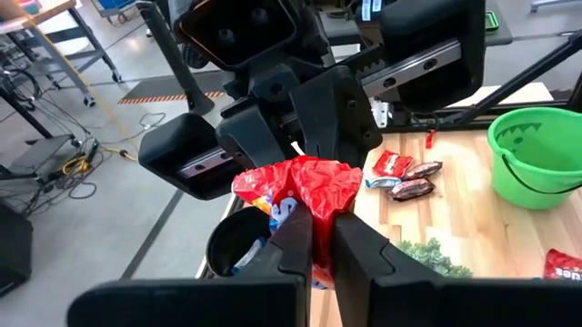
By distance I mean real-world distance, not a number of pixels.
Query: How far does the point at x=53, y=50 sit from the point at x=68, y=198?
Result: roughly 1.9 m
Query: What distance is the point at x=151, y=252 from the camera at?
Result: roughly 1.8 m
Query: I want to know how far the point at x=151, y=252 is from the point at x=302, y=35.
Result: roughly 1.9 m
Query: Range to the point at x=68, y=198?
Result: roughly 2.4 m
